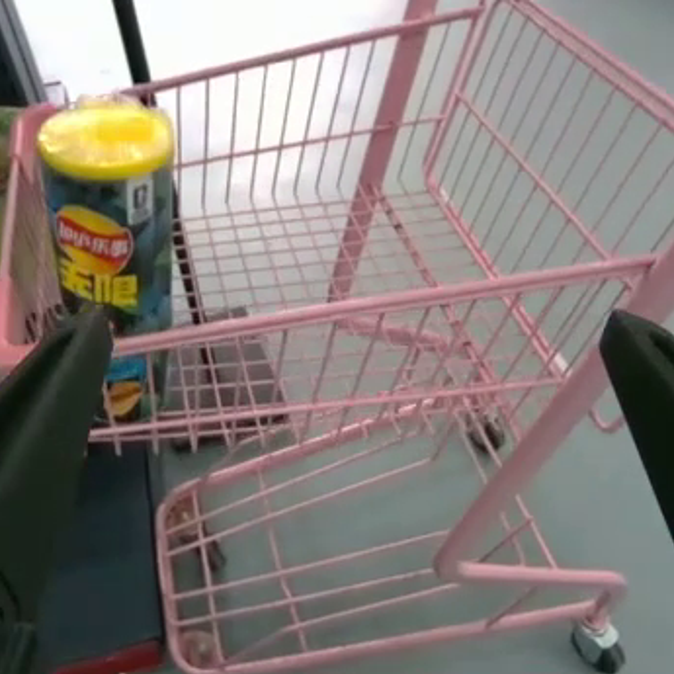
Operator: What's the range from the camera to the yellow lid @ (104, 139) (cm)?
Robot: It's about 31.6 centimetres away.
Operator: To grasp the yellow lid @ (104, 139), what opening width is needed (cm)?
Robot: roughly 6.5 centimetres
